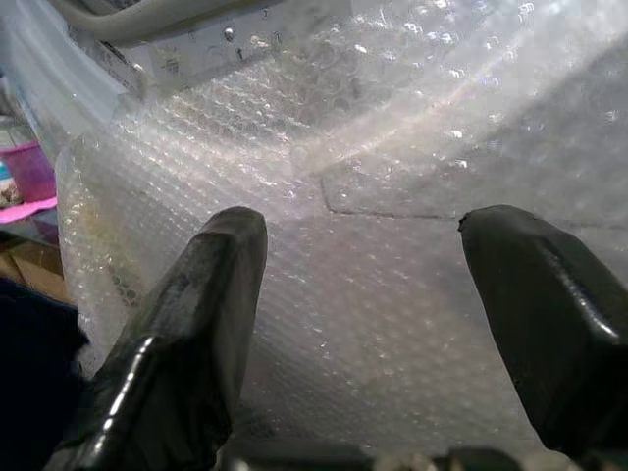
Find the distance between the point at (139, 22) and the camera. Somewhere near 216mm.
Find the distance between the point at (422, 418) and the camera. Somewhere near 186mm.
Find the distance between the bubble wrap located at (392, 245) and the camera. Somewhere near 147mm.
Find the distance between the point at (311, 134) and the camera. Somewhere near 149mm.
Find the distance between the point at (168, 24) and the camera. Somewhere near 203mm.
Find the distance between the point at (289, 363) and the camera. Somewhere near 220mm.
